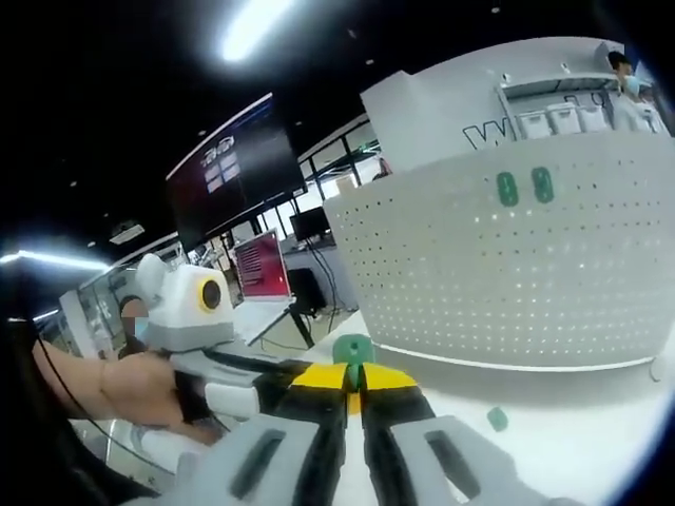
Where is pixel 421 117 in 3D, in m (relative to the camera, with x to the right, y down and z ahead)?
(0.847, -1.712, 2.209)

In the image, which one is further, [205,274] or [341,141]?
[341,141]

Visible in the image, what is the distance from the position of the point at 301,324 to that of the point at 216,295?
0.791 m

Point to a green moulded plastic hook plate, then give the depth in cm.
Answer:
(354,350), 12.9 cm

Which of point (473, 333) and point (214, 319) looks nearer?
point (214, 319)

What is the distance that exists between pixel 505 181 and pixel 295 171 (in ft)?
1.674

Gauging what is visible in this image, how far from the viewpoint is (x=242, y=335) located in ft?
1.950

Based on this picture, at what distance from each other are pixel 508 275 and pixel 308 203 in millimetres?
5186

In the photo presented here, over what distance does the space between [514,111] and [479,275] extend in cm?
247.5

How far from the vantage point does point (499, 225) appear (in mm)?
246

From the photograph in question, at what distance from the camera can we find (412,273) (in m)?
0.376

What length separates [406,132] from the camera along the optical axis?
2.385 m

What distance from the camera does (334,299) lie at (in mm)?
2850

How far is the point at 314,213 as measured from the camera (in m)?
2.860

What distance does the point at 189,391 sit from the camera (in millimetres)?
96

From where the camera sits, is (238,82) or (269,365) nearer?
(269,365)

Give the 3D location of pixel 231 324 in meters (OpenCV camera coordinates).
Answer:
(-0.102, 0.056, 0.166)

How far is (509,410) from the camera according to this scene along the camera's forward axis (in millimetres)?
221
